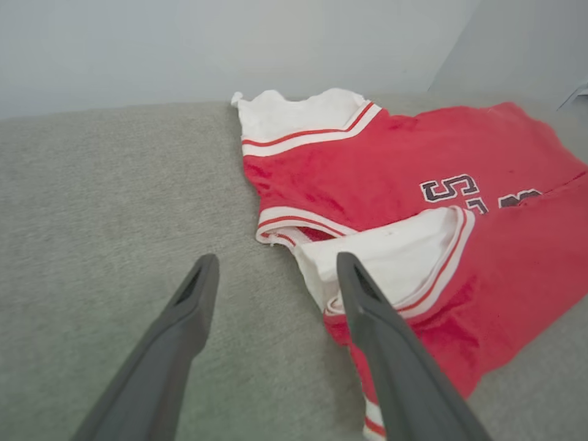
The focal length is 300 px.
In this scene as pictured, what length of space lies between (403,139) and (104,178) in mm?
277

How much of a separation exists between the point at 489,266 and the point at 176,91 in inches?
17.77

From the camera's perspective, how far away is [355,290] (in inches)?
3.38

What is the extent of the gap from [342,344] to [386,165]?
168mm

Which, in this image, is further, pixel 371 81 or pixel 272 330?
pixel 371 81

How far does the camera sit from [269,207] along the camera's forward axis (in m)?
0.216

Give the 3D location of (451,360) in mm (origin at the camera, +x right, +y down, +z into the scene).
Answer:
(83, 74, 162)

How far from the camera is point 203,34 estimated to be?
0.398 meters

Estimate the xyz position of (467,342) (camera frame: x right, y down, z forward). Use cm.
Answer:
(9.5, 6.7, 16.8)

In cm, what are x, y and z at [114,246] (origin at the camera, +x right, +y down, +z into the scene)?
(-11.4, 1.7, 18.7)

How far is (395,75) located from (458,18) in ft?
0.518

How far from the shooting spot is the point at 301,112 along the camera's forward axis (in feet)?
0.998

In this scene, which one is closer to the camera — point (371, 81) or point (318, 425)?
point (318, 425)

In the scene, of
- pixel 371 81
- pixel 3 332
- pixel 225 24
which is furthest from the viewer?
pixel 371 81

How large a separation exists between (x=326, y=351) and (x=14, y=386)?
6.23 inches

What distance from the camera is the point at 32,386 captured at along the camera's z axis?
0.444 ft

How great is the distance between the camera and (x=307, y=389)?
16.4cm

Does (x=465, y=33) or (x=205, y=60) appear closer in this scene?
(x=205, y=60)

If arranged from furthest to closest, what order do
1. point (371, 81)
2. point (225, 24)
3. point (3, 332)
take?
1. point (371, 81)
2. point (225, 24)
3. point (3, 332)

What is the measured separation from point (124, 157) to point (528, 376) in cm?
34.0

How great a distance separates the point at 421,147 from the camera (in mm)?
307

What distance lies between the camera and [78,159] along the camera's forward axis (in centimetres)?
22.6

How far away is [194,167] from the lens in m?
0.244
